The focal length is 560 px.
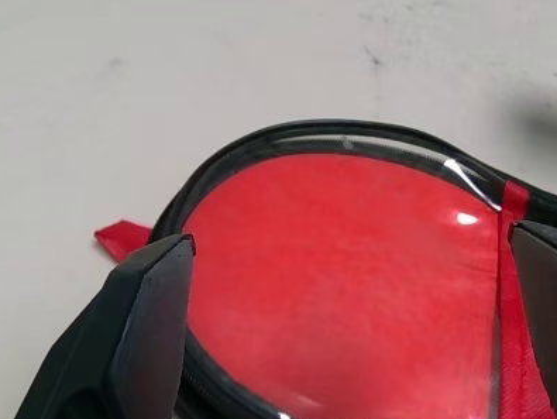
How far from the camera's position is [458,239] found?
26.7cm

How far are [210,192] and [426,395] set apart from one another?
13.5 cm

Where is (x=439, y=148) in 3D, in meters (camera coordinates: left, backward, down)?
(-0.086, -0.294, -0.032)

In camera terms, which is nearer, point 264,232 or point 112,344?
point 112,344

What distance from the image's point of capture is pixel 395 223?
27.1 centimetres

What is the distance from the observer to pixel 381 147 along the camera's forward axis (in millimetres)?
299

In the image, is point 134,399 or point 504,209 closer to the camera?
point 134,399

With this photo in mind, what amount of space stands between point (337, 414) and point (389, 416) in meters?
0.020

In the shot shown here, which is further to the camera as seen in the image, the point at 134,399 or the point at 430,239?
the point at 430,239

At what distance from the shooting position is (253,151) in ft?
0.940

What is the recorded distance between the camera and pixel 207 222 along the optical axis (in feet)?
0.865

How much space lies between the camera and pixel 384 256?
0.259m

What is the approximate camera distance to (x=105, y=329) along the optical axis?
0.283 feet

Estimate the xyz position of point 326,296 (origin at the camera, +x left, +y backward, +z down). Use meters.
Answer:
(-0.021, -0.244, 0.039)

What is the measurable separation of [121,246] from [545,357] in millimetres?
201

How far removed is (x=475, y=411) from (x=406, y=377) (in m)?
0.030

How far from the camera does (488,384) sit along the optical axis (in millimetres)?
223

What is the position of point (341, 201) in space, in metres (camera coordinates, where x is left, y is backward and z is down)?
(-0.032, -0.276, -0.004)

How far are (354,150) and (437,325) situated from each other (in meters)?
0.105

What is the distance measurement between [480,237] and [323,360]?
4.06 inches

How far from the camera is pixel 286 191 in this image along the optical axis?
0.909ft
